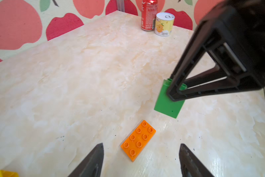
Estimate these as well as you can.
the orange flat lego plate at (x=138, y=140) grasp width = 32 mm
